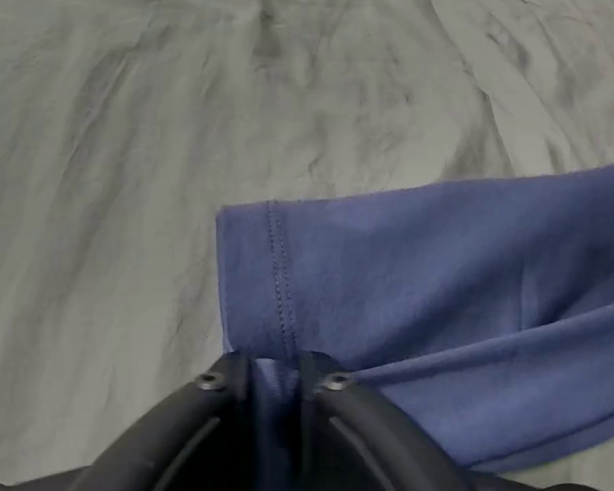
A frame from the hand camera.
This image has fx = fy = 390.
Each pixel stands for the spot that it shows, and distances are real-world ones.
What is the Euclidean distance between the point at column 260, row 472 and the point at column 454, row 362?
2.6in
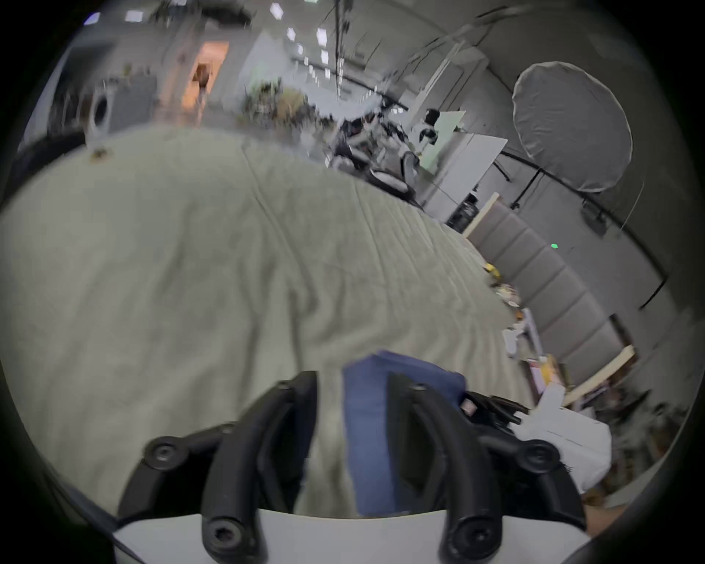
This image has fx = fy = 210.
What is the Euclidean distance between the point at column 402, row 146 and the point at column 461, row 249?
91.0in
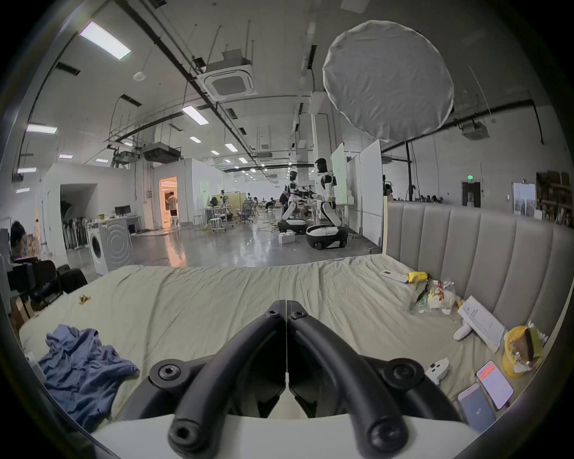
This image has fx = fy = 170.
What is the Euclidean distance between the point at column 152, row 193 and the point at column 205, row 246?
204.4in
